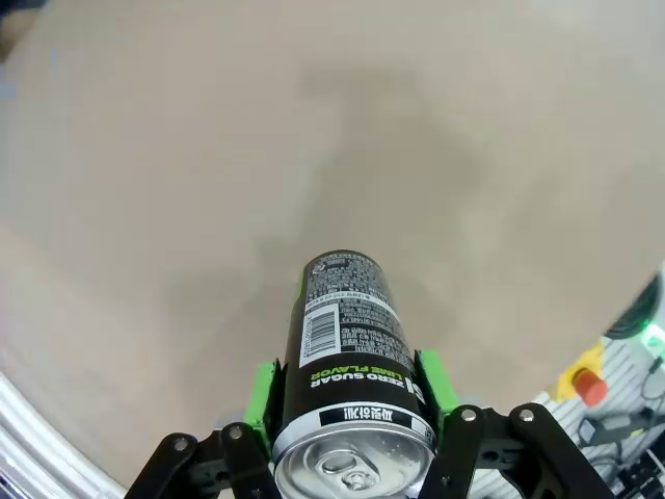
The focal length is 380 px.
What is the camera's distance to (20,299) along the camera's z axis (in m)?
0.280

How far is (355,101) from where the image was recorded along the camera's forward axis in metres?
0.242

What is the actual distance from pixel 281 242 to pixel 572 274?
0.792ft

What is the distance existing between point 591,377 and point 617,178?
0.255m

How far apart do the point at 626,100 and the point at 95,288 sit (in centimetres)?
48.4

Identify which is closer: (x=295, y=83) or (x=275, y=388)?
(x=275, y=388)

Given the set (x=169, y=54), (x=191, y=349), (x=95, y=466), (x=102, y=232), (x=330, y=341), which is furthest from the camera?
(x=95, y=466)

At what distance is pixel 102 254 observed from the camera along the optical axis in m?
0.268

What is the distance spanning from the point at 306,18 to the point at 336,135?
0.088 meters

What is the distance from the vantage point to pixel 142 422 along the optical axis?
0.315 metres

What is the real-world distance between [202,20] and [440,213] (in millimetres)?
223

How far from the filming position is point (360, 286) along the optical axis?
0.524 feet

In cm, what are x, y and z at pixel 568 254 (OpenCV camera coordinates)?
(19.6, -0.1, 27.2)

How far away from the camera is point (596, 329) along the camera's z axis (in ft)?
0.956

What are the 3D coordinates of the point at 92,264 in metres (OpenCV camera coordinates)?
(-0.199, 0.007, 0.270)

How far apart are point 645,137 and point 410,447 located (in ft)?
1.109

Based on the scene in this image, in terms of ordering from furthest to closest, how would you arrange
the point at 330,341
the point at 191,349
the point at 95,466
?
the point at 95,466
the point at 191,349
the point at 330,341

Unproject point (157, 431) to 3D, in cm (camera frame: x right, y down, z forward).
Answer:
(-17.4, 17.4, 31.8)

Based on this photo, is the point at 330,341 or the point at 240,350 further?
the point at 240,350

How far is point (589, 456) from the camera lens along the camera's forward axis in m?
0.514

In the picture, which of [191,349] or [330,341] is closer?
[330,341]

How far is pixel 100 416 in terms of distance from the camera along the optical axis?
0.316m

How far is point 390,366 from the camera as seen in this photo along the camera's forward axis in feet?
0.371
